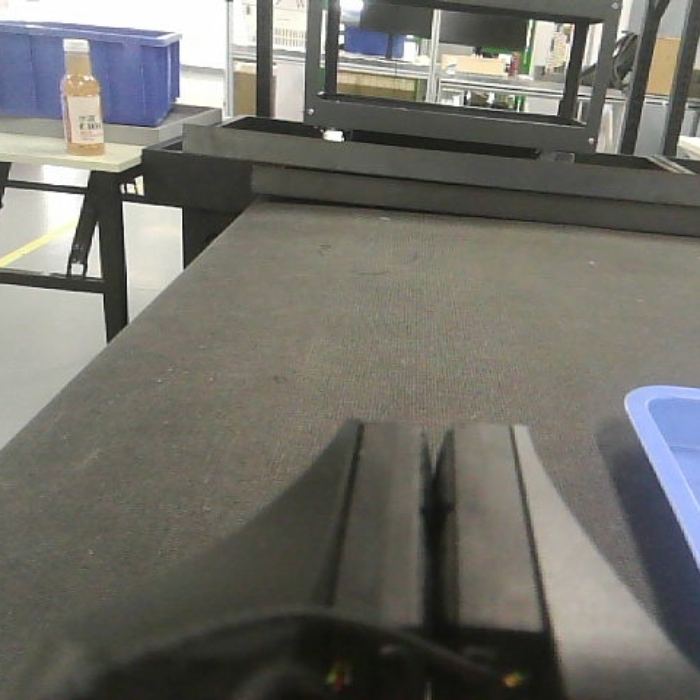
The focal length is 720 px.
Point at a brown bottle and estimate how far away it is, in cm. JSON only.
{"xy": [80, 98], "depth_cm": 115.7}
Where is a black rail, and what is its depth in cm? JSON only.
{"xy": [553, 175], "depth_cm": 94.8}
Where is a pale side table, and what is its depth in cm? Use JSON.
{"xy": [45, 148], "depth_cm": 119.2}
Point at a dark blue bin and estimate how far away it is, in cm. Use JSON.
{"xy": [130, 79], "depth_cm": 128.2}
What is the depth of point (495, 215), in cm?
95.4
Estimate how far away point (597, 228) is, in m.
0.961
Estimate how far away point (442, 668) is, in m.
0.071
